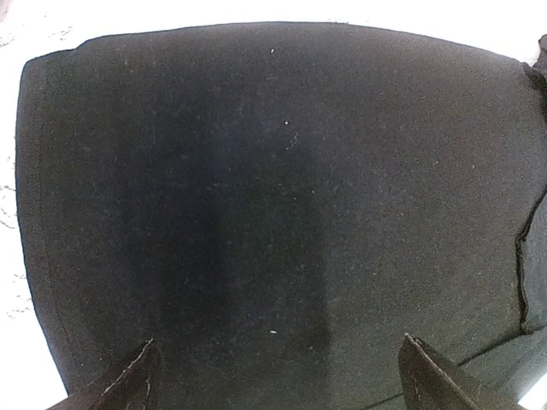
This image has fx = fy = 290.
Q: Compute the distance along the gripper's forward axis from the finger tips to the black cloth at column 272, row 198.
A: Roughly 0.085 m.
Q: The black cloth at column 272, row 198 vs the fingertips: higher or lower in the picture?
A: Higher.
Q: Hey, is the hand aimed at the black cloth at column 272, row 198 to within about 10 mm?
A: No.
